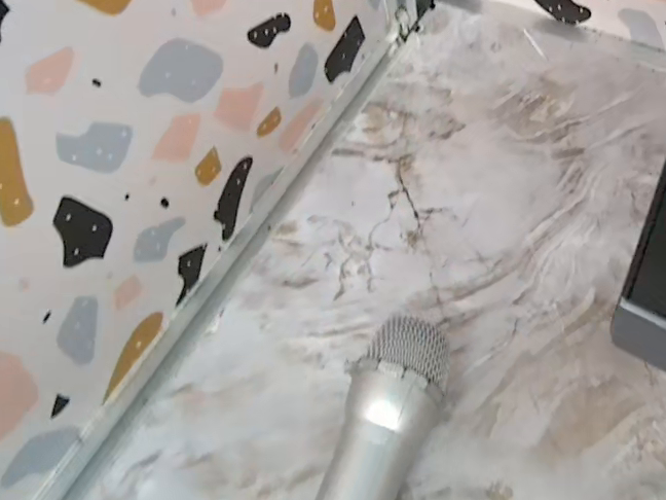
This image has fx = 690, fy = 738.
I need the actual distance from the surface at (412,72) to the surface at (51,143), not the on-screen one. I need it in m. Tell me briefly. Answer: Around 0.244 m.
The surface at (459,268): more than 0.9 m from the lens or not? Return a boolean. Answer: false
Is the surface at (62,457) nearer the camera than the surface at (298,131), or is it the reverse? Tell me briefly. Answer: Looks like the surface at (62,457).
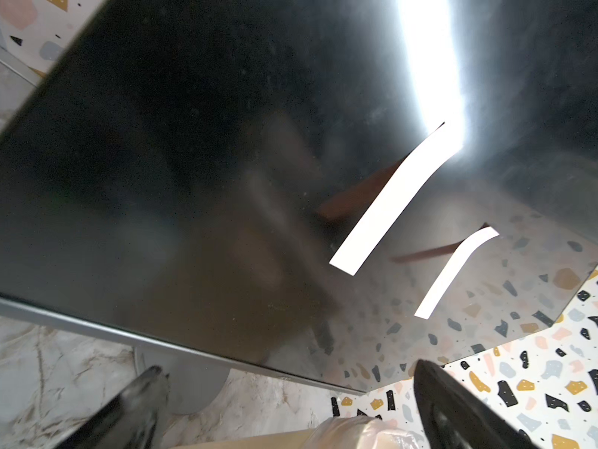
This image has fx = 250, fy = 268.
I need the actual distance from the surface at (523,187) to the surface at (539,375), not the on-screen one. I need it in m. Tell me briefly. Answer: Around 0.772 m.
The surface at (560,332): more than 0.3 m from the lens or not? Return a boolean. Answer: true
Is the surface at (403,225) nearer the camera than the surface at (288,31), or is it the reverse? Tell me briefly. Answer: Looks like the surface at (288,31).
